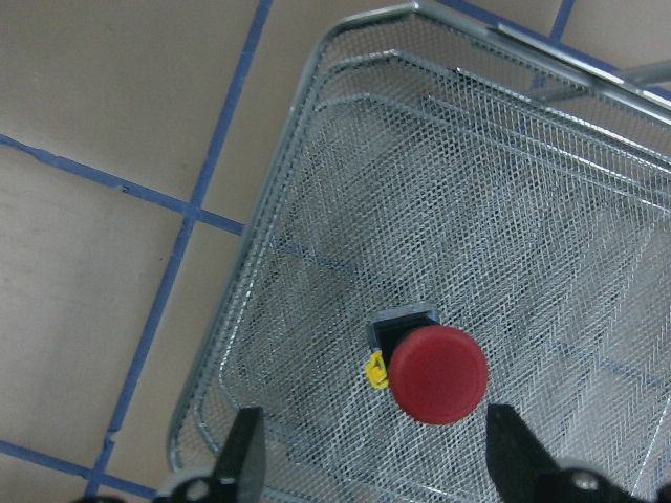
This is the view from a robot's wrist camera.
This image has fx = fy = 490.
From the viewpoint of this shot, is the surface at (x=484, y=245) under 0.26 meters away? Reply YES or NO. NO
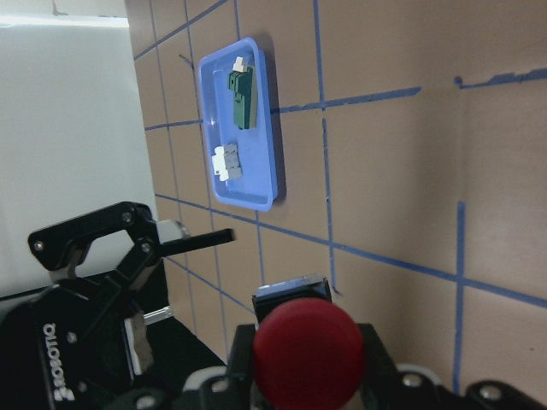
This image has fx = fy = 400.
From the viewpoint of this shot, is the surface at (x=414, y=389) under 0.05 meters away? Reply YES or NO. NO
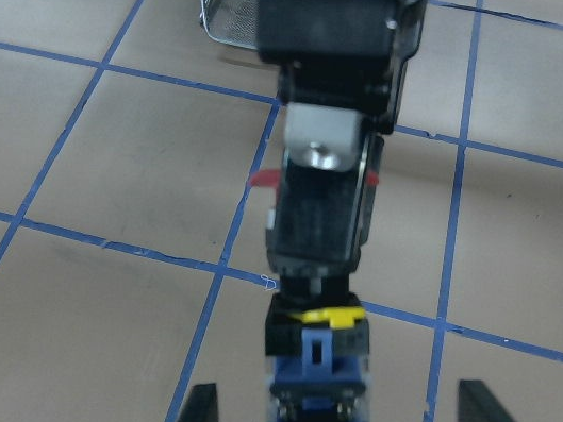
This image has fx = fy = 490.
From the viewpoint of this shot, is the surface at (x=550, y=367) under 0.94 meters away? Reply YES or NO. YES
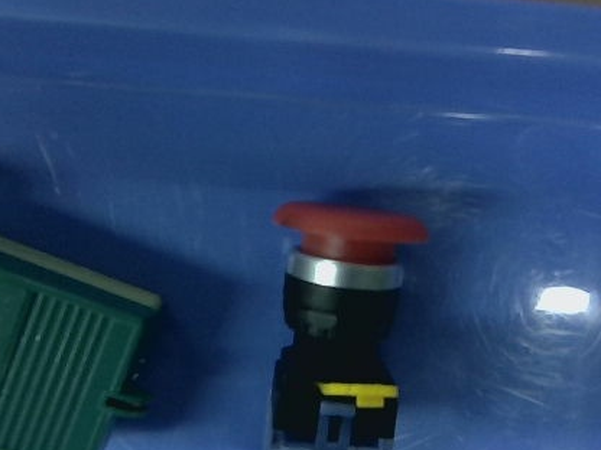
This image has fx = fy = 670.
From the viewpoint of this shot, is the surface at (x=252, y=81) under 0.073 meters away? Reply YES or NO. NO
